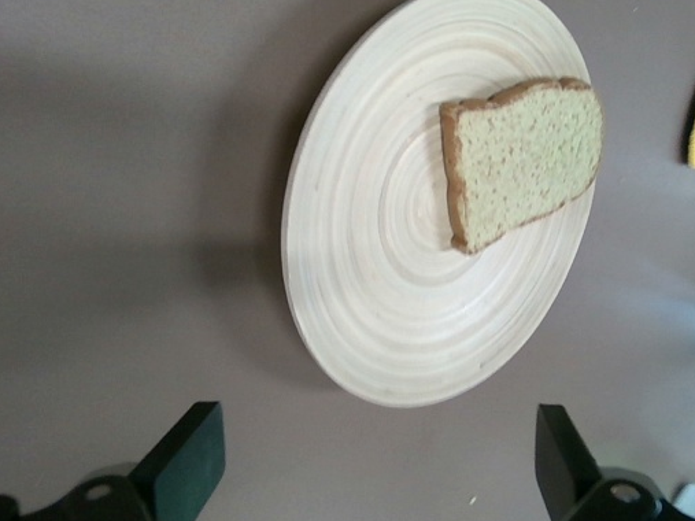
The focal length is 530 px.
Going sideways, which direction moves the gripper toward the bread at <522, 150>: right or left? Right.
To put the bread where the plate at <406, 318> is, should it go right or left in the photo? Left.
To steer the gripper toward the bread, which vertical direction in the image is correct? Up.
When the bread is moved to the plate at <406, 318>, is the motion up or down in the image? Down.
